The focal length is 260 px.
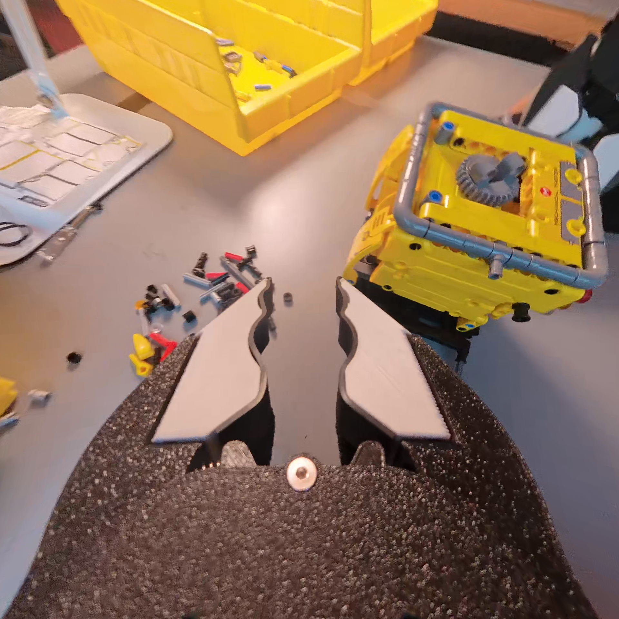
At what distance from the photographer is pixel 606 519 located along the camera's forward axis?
157 mm

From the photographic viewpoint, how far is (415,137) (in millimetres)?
133

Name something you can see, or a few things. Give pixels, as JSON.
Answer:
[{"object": "small black ring", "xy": [287, 298]}]

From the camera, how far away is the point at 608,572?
5.72 inches

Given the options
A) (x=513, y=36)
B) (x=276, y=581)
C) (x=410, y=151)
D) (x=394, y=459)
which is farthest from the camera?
(x=513, y=36)

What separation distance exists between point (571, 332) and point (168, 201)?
0.38m

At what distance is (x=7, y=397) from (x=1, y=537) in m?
0.07

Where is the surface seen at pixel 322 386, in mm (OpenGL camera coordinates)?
(9, -54, -183)

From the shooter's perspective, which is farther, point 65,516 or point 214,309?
point 214,309

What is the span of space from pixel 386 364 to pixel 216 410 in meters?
0.05

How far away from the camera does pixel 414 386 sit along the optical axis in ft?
0.25

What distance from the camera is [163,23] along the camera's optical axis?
211 millimetres

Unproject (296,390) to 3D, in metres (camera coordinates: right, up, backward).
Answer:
(-0.009, -0.056, -0.181)

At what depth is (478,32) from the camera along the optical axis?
46.3 centimetres

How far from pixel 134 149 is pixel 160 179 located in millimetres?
50

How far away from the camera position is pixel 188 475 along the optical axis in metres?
0.05

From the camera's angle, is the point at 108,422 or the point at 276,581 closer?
the point at 276,581

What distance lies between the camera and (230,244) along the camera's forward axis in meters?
0.23
